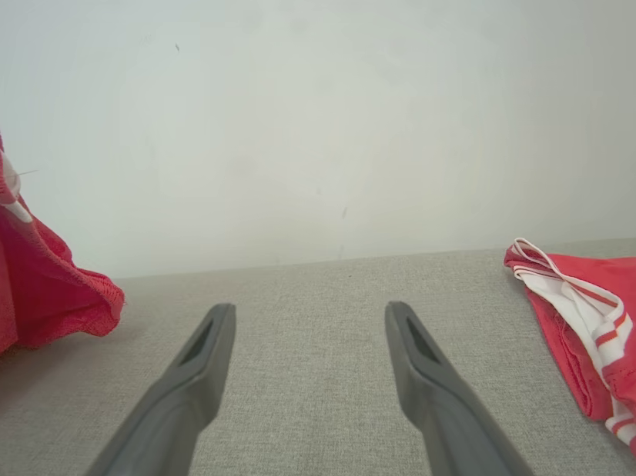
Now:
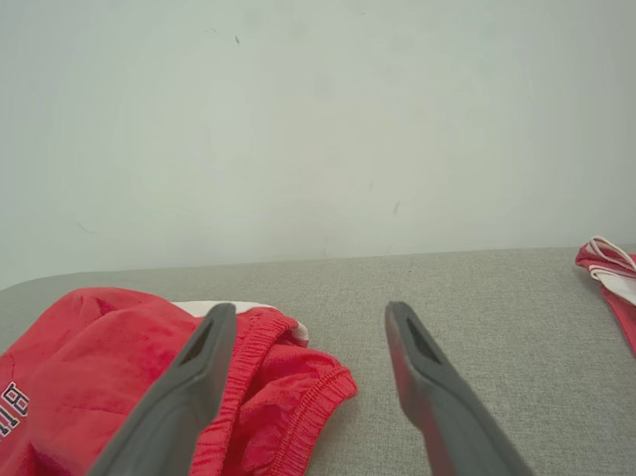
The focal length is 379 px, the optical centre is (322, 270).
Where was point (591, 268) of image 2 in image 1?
[515, 269]
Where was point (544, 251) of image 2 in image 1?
[479, 253]
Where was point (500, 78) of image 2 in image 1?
[436, 85]
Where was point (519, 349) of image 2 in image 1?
[444, 350]
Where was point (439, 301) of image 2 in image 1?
[374, 304]
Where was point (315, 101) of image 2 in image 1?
[258, 107]
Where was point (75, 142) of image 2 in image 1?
[11, 150]
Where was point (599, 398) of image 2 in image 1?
[514, 395]
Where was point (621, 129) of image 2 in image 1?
[551, 134]
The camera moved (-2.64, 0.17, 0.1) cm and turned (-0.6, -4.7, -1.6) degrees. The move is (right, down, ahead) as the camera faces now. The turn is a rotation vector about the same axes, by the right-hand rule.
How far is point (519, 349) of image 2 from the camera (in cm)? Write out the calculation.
Same point in image 1: (444, 350)
Lens distortion: small
Without the rotation = (444, 350) rotated by (0.6, 4.7, 1.6) degrees = (477, 352)
Parallax in x = 477 − 519 = -42 px
Pixels from centre = 477 − 322 = 155 px
Depth = (focal length × move right − pixels from centre × move ahead) / parallax = (379 × (-2.64) − 155 × 0.1) / (-42) = (-1000.56 − 15.5) / (-42) = -1016.06 / (-42) = 24.2 cm
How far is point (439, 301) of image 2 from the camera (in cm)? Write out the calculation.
Same point in image 1: (374, 304)
Lens distortion: small
Without the rotation = (374, 304) rotated by (0.6, 4.7, 1.6) degrees = (405, 302)
Parallax in x = 405 − 439 = -34 px
Pixels from centre = 405 − 322 = 83 px
Depth = (focal length × move right − pixels from centre × move ahead) / parallax = (379 × (-2.64) − 83 × 0.1) / (-34) = (-1000.56 − 8.3) / (-34) = -1008.86 / (-34) = 29.7 cm
